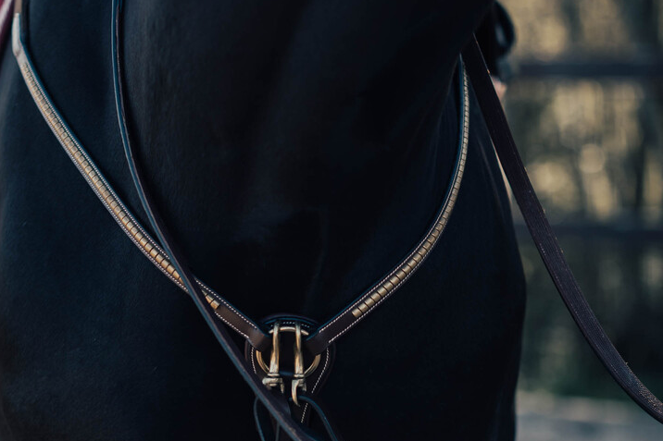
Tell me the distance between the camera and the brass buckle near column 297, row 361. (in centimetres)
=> 98.1 cm
